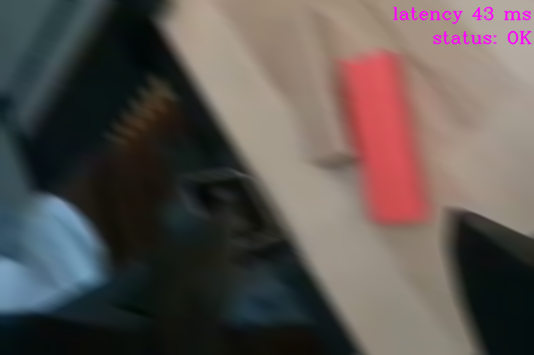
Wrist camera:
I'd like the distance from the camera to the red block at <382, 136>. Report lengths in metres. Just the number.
0.210

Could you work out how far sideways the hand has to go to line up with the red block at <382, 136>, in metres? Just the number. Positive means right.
+0.028

